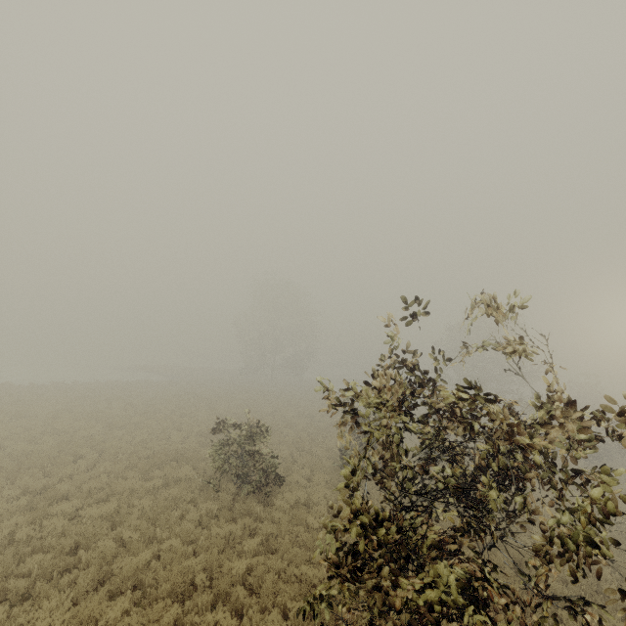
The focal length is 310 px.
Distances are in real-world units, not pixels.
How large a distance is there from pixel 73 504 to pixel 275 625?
786 centimetres

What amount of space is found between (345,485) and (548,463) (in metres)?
2.77

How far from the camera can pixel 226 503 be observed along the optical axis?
11094 millimetres

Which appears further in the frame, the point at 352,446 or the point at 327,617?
the point at 352,446

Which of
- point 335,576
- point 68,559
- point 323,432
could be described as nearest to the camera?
point 335,576

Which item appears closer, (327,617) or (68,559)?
(327,617)

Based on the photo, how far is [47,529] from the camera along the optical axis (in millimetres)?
8664

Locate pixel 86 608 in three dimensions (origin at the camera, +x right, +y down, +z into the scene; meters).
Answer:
(-4.43, 5.79, 6.12)

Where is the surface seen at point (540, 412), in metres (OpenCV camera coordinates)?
(3.14, 1.37, 4.32)

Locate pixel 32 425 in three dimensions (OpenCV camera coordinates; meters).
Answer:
(-15.11, 6.09, 16.88)

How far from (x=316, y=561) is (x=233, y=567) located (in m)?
2.32

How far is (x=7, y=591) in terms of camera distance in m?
6.83

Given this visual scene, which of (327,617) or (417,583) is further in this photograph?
(327,617)

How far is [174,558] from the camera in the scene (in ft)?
26.1

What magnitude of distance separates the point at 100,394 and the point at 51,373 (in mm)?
17174

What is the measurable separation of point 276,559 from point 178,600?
8.01ft

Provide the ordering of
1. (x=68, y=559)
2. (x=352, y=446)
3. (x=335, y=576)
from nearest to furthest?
1. (x=335, y=576)
2. (x=68, y=559)
3. (x=352, y=446)

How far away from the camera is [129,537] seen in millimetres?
9195

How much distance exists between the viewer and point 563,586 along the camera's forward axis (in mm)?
9203
